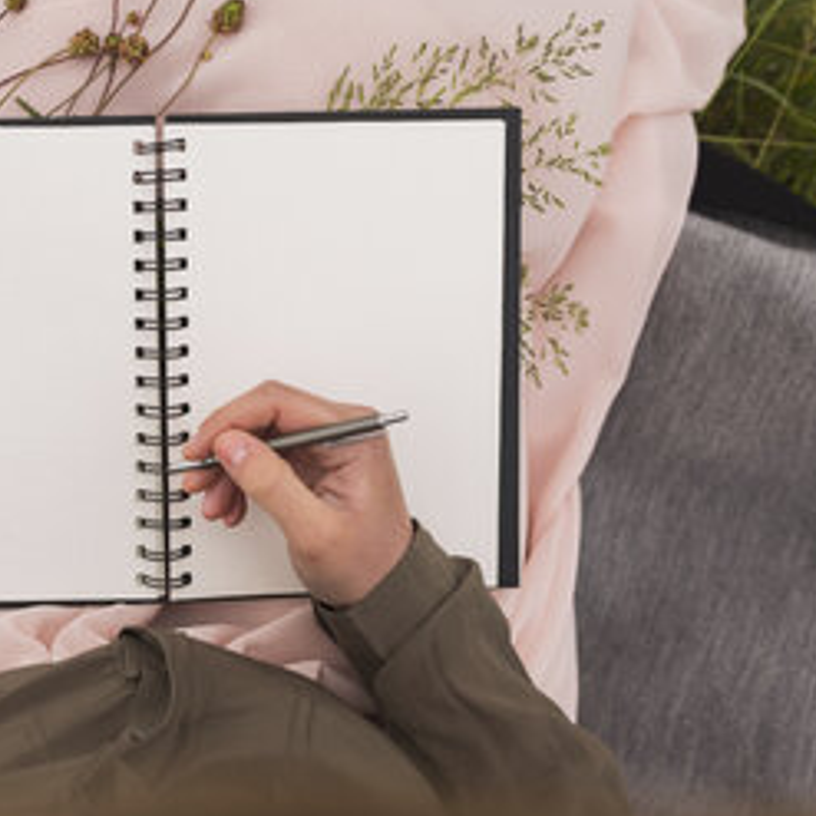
Let me know the depth of the jacket sleeve near (x=470, y=692). 0.611 meters
hey which is further back, the surface at (x=695, y=517) or the silver pen the surface at (x=695, y=517)
how far is it the open notebook near (x=123, y=374) to the spiral binding near (x=160, y=361) 0.017 meters
Give me the direct distance from the silver pen near (x=308, y=437) to the jacket sleeve near (x=470, y=692). 0.124 meters
